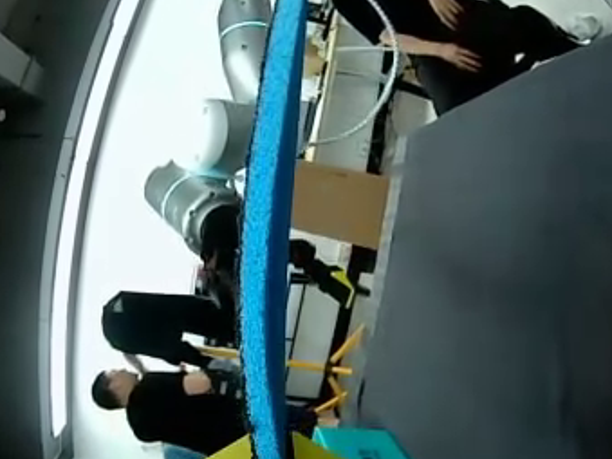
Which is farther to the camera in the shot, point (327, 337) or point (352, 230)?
point (327, 337)

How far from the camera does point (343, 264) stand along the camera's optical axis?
3.254 meters

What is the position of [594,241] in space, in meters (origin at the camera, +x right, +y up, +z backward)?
(0.325, 0.002, -0.340)

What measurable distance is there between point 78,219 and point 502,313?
3.270 m

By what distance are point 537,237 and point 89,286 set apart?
3.426m

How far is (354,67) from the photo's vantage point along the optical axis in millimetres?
3132

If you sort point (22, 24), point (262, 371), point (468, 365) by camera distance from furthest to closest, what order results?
point (22, 24), point (468, 365), point (262, 371)

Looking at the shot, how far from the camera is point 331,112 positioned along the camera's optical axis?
3226 millimetres

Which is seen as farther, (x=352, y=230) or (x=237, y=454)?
(x=352, y=230)

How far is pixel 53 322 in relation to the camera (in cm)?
253.6

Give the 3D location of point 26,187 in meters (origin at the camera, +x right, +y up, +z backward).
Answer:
(-2.284, 0.449, -2.537)

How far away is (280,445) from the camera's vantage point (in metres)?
0.079

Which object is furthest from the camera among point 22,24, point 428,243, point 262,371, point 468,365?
point 22,24

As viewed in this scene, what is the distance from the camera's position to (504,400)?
0.419 m

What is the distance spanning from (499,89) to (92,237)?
10.783 ft

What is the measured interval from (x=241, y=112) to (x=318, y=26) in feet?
9.931

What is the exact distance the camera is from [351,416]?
909 millimetres

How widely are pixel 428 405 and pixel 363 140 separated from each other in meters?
2.972

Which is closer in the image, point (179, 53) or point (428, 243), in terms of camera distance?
point (428, 243)

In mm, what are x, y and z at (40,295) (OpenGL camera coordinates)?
(-2191, -471, -2574)

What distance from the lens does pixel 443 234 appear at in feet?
2.292

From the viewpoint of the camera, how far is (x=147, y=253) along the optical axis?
305.2 centimetres

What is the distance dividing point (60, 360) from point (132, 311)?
51.67 inches
